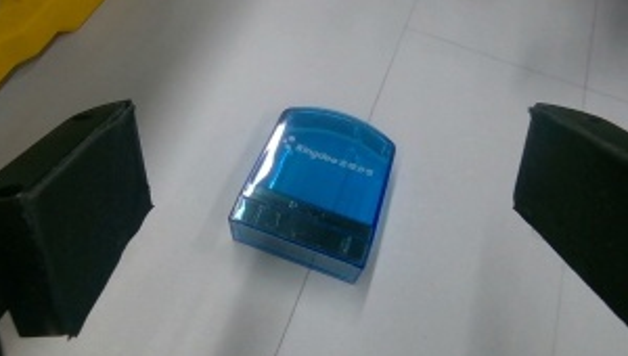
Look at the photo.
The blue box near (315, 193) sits 16.4 centimetres from the camera.
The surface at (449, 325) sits 16.8 centimetres from the camera.
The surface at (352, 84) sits 21.3 centimetres from the camera.
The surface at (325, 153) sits 17.3 centimetres from the camera.
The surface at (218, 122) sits 19.9 centimetres from the camera.
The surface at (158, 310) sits 16.2 centimetres from the camera.
